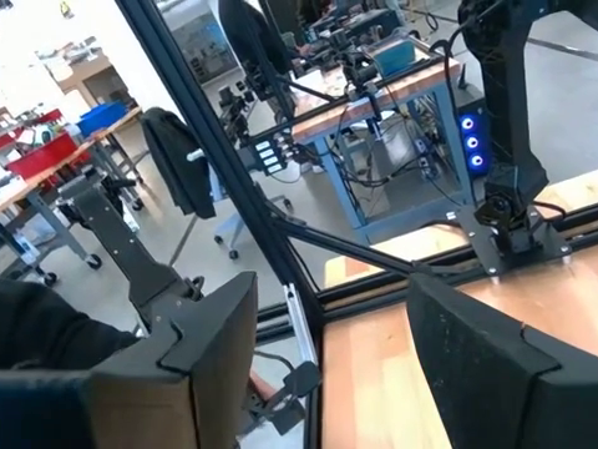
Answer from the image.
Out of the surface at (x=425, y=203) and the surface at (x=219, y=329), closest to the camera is the surface at (x=219, y=329).
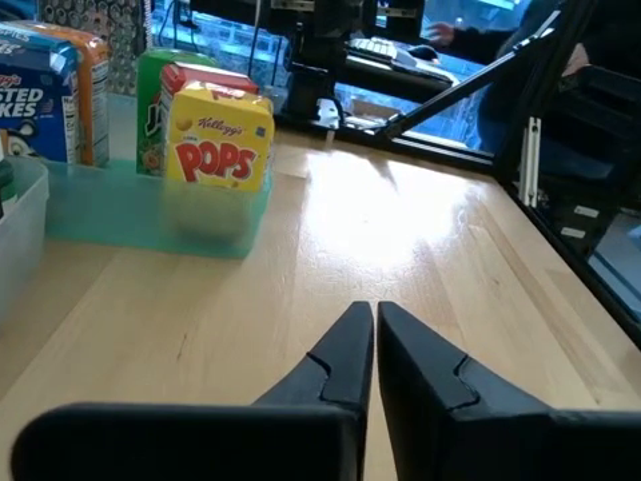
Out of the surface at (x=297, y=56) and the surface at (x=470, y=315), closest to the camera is the surface at (x=470, y=315).
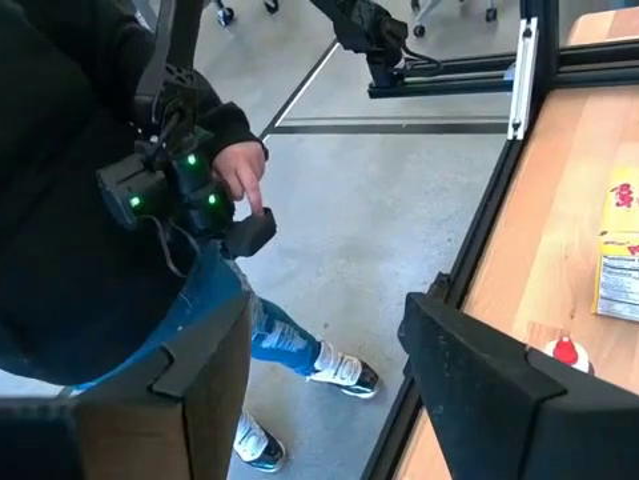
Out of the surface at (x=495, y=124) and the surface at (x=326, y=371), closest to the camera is the surface at (x=326, y=371).
